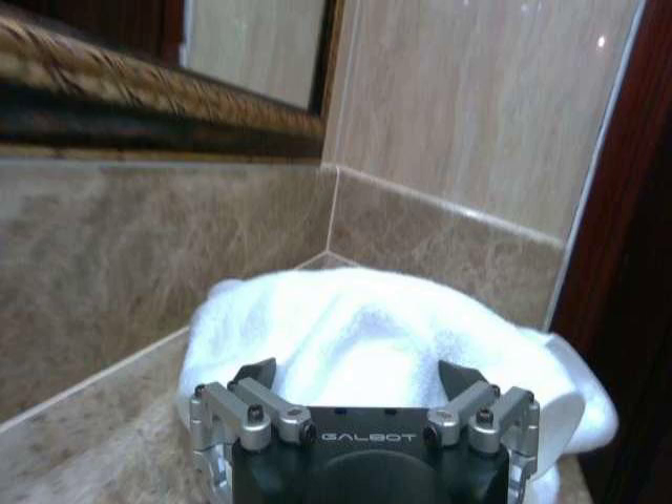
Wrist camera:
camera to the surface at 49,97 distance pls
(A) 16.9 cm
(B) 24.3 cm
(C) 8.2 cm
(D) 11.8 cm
(A)

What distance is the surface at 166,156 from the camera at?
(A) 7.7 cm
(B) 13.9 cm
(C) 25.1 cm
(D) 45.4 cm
(C)

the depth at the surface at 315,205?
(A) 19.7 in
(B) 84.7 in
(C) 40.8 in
(A)

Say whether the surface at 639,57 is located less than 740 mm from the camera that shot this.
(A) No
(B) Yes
(B)

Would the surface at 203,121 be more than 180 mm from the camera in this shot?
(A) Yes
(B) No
(A)

